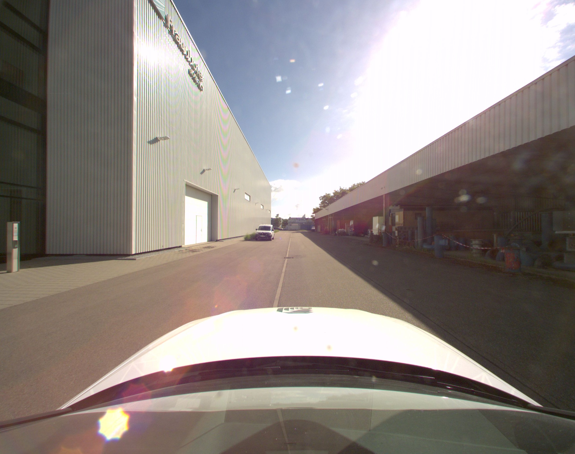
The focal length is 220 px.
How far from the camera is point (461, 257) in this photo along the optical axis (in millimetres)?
8996

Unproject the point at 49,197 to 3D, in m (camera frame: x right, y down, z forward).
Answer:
(-10.77, -1.23, 9.58)

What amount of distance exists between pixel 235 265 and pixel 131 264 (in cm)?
383

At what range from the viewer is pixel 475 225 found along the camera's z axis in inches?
608

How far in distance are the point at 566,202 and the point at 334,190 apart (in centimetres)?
7157

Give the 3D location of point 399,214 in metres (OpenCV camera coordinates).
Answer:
(9.32, -0.94, 18.54)

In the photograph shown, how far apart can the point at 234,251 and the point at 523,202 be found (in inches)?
1036

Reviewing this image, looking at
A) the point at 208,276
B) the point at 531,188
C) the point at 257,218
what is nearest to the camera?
the point at 208,276

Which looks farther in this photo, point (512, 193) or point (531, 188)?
point (512, 193)

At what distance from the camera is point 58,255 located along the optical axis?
9.72 metres

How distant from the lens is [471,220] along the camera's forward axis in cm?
1765

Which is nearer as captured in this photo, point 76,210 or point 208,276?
point 208,276

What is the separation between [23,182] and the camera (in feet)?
31.6

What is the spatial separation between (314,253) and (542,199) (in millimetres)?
21620

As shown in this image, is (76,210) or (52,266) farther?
(76,210)

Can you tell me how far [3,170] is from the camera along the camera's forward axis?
31.8ft

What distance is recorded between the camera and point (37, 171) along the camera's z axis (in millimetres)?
9487

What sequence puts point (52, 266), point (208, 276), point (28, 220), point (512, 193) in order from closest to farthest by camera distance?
point (208, 276)
point (52, 266)
point (28, 220)
point (512, 193)

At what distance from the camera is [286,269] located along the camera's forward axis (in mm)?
7965

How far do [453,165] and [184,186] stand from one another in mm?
14975

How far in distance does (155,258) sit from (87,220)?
3492 mm

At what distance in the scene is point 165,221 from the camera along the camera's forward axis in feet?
39.5

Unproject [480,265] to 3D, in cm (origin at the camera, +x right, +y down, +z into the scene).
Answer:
(658, 138, 749)
